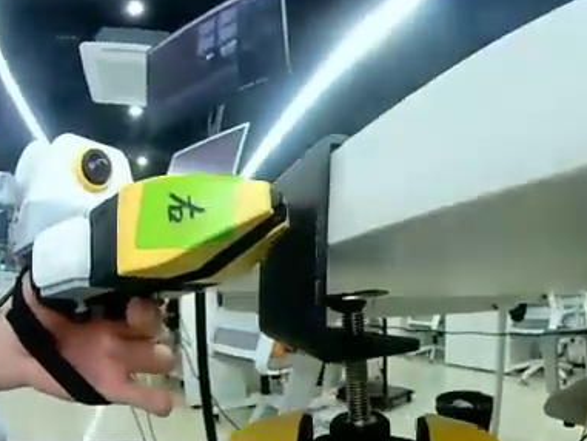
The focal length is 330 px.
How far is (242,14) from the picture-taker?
837mm

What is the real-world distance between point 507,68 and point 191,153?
1.038 m

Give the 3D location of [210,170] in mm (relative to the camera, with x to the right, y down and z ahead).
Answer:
(-234, -140, 879)

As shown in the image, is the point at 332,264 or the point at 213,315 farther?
the point at 213,315

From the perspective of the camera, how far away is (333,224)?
0.248 ft

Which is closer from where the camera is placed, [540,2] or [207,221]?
[207,221]

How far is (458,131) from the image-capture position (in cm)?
4.3

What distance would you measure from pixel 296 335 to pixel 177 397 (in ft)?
7.485

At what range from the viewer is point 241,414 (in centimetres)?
152.1

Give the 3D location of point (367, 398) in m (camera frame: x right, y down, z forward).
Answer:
(0.022, 0.058, 0.093)

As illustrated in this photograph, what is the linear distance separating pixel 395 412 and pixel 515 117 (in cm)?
191.6

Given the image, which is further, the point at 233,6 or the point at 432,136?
the point at 233,6

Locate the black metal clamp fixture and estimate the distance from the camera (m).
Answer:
(301, 250), 0.083 m

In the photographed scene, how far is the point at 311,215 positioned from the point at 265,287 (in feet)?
0.126

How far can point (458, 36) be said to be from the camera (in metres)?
2.242

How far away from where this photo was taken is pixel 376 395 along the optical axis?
168.3cm

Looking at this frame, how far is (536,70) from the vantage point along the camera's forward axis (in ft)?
0.098

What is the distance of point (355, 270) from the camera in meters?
0.100
